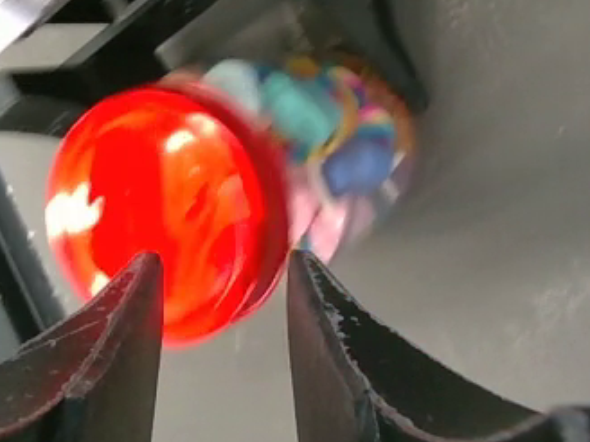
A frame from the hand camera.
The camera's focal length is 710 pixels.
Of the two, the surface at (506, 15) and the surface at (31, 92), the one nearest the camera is the surface at (31, 92).
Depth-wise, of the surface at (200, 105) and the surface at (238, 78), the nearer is the surface at (200, 105).
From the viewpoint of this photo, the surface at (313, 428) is 9.8 cm away.
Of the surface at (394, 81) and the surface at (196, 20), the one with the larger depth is the surface at (196, 20).
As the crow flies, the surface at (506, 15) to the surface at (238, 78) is 11.1 cm.
